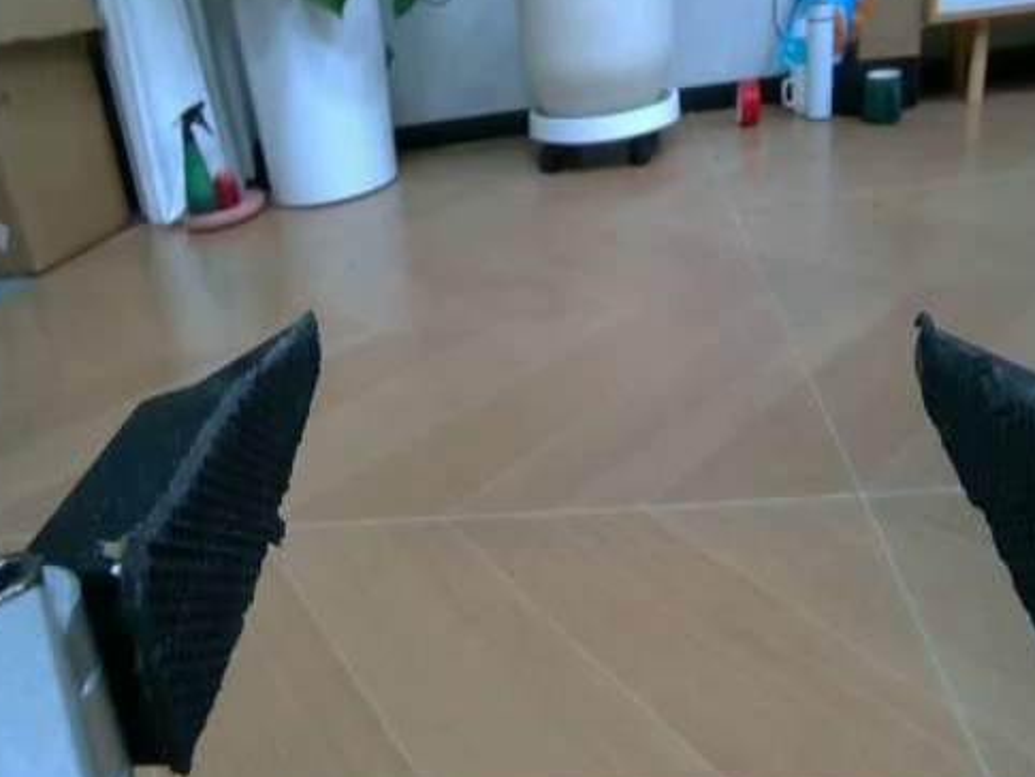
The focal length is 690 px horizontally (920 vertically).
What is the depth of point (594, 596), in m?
0.593
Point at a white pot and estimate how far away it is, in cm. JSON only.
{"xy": [314, 60], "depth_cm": 170.7}
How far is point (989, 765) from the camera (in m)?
0.439
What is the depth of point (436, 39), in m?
2.181
